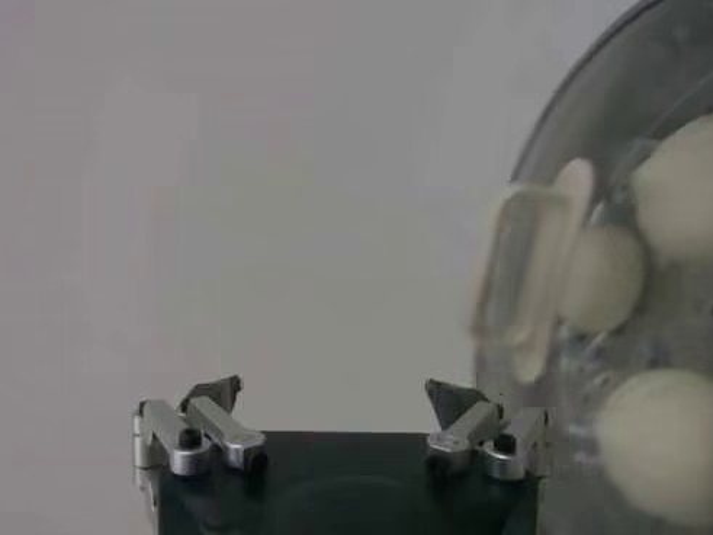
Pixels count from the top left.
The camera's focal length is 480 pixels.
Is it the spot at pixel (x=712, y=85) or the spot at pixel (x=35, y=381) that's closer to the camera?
Looks like the spot at pixel (x=712, y=85).

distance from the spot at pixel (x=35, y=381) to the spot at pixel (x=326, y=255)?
37.8 cm or so.

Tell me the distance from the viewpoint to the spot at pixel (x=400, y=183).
The spot at pixel (x=400, y=183) sits about 54.8 cm away.

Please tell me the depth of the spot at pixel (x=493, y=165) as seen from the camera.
Around 55.5 cm.

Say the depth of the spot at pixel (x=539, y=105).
I'd say 55.4 cm.

